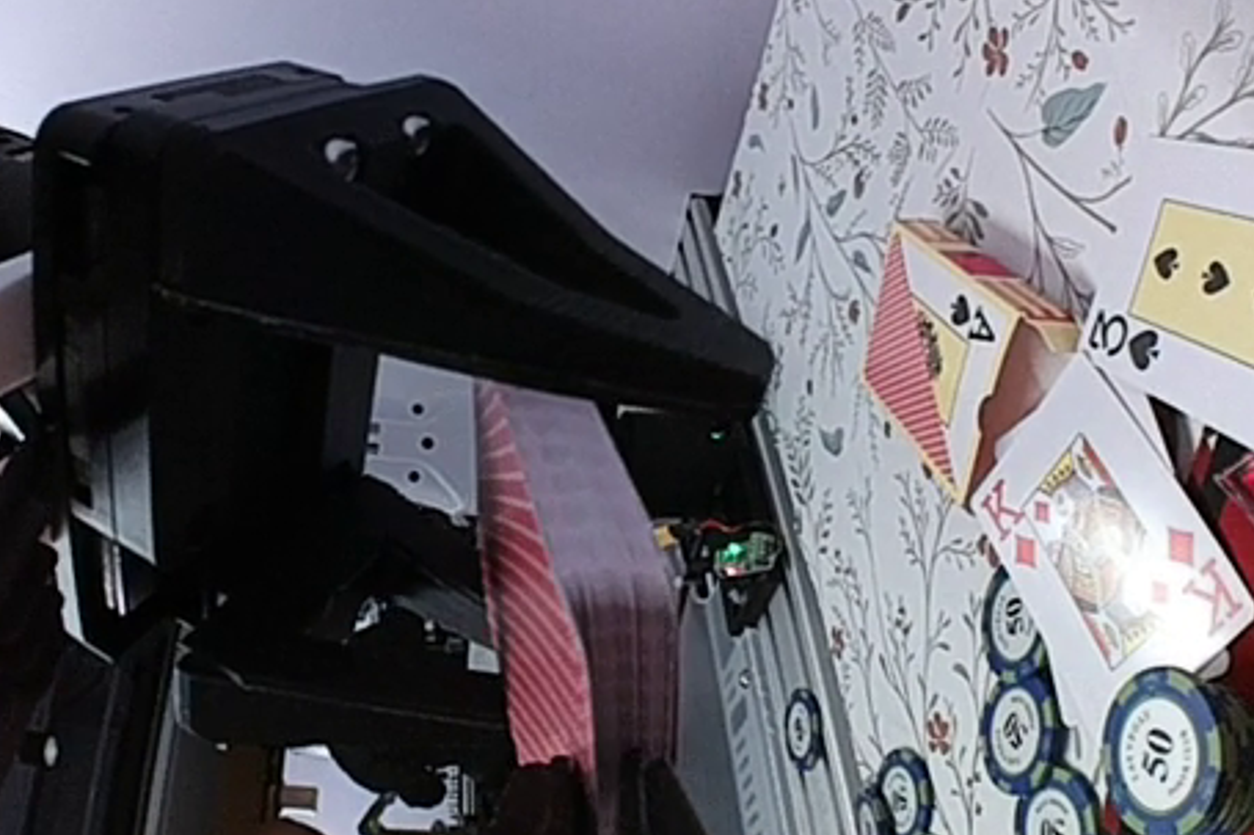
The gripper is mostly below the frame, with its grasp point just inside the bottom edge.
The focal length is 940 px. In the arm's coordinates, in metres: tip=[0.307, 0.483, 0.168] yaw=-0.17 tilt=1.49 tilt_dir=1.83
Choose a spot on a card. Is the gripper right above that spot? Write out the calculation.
Card: pixel (1227, 299)
Spot straight below the gripper: (593, 795)
Error right in the picture ≈ -0.004 m
Error up in the picture ≈ 0.095 m
Picture right, in the arm's axes = (cos(yaw), sin(yaw)) = (cos(-0.17), sin(-0.17)) = (0.986, -0.169)
Picture up, in the arm's axes = (-sin(yaw), cos(yaw)) = (0.169, 0.986)
Move = error right · picture right + error up · picture up = -0.004 · (0.986, -0.169) + 0.095 · (0.169, 0.986) = (0.012, 0.094) m
Target = tip + move = (0.307, 0.483) + (0.012, 0.094) = (0.319, 0.577) m
Length of the move = √(0.012² + 0.094²) = 0.095 m
Lined up (within 0.02 m)? 0.095 ≥ 0.02, so no
